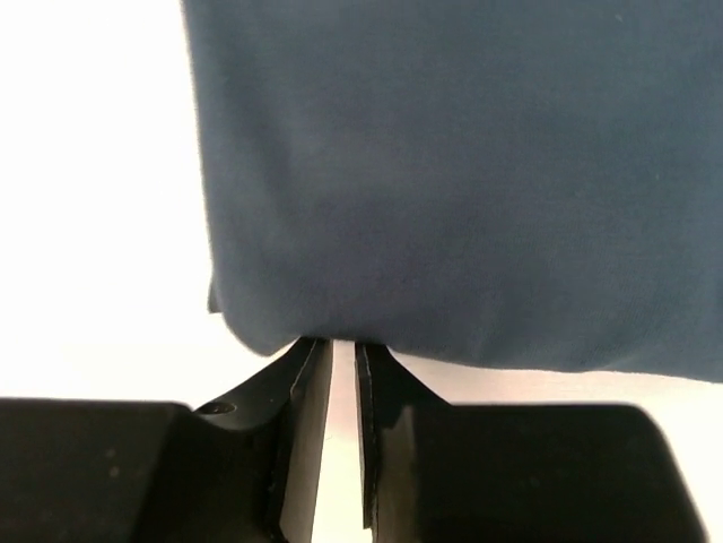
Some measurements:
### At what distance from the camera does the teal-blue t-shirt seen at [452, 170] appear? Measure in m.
About 0.114 meters from the camera.

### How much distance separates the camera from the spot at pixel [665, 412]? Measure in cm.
Approximately 14.3 centimeters.

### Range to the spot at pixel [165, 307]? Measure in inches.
It's roughly 6.6 inches from the lens.

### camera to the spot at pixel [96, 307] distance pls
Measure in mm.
175 millimeters, roughly.

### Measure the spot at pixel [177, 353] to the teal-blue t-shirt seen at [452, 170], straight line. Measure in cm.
Around 12.7 centimeters, point to point.

